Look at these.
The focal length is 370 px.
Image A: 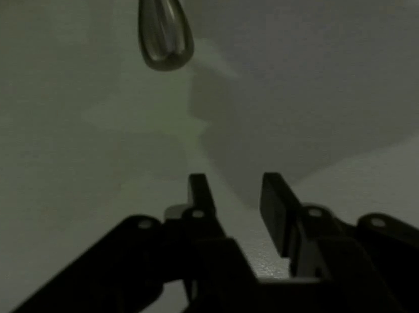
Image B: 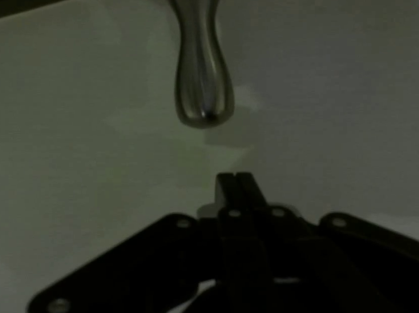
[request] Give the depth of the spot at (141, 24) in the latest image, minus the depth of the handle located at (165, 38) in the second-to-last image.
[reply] 0.124m
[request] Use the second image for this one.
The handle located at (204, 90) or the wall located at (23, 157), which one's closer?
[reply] the handle
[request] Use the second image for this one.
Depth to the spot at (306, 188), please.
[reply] 0.299m
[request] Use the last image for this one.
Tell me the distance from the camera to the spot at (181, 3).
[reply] 0.178m
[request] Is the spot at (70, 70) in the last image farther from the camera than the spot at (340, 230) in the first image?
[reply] yes
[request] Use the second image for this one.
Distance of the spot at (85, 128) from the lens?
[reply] 0.321m
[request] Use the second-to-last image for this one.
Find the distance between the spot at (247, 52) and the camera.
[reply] 0.309m
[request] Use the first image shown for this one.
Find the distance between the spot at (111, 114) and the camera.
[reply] 0.329m
